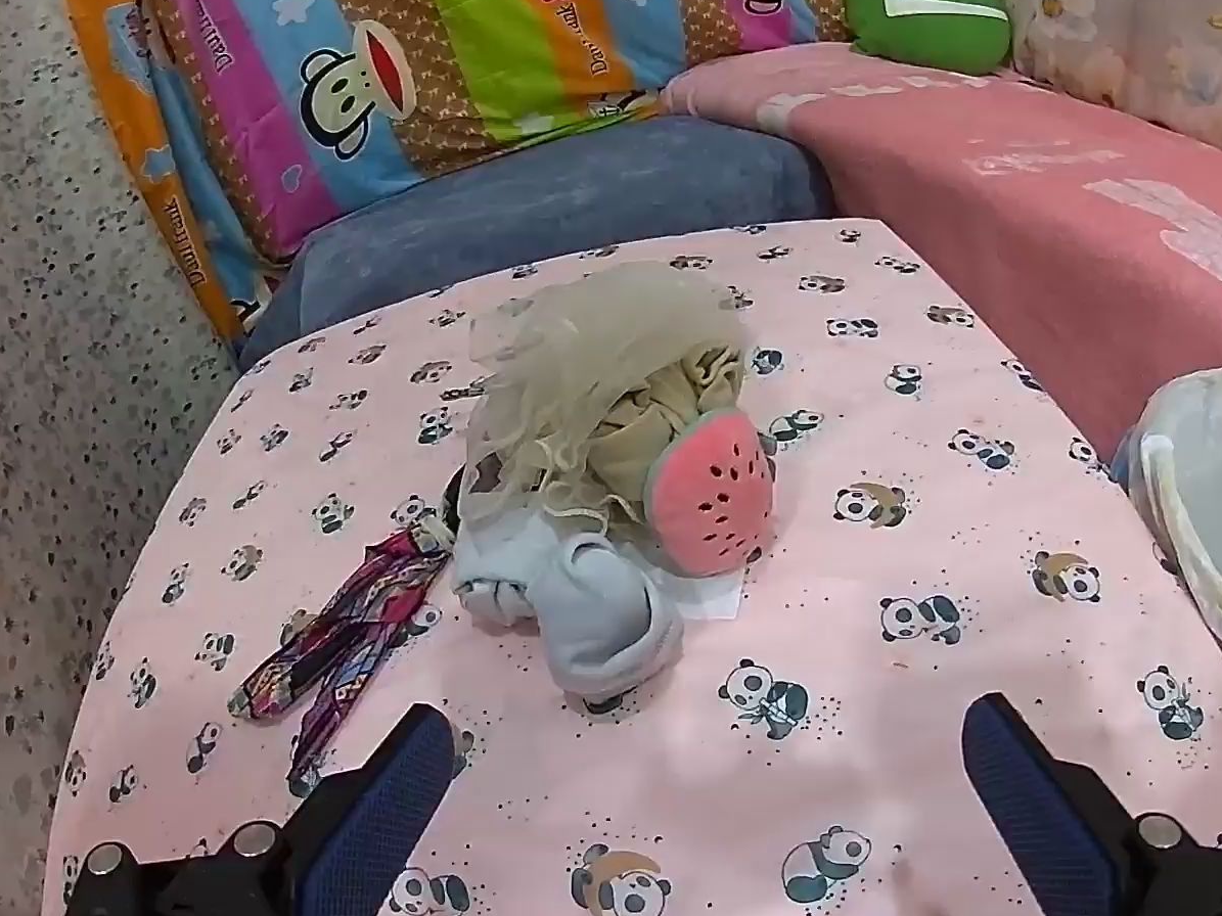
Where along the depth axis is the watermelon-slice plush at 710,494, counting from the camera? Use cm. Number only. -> 23.5
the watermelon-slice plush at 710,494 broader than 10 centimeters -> nope
